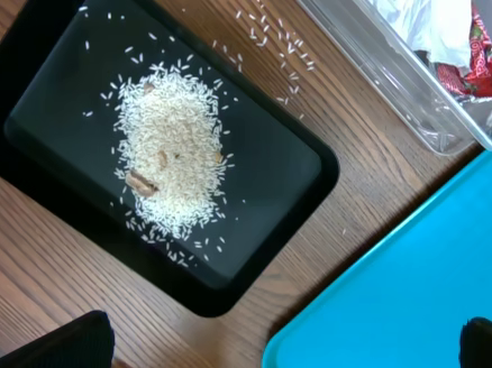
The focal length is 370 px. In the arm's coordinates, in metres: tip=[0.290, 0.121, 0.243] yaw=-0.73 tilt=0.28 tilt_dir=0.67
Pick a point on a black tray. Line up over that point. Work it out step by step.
Black tray: at (24, 129)
Where the gripper would land: (276, 190)
Gap right in the image ≈ -0.226 m
Gap up in the image ≈ 0.055 m
Image right, in the arm's axes = (cos(yaw), sin(yaw)) = (cos(-0.73), sin(-0.73)) = (0.745, -0.667)
Image up, in the arm's axes = (-sin(yaw), cos(yaw)) = (0.667, 0.745)
Move = gap right × image right + gap up × image up = -0.226 × (0.745, -0.667) + 0.055 × (0.667, 0.745) = (-0.132, 0.192) m
Target = tip + move = (0.290, 0.121) + (-0.132, 0.192) = (0.158, 0.313) m
Length of the move = √((-0.132)² + 0.192²) = 0.233 m
Lined up before moving (within 0.02 m)? 0.233 ≥ 0.02, so no
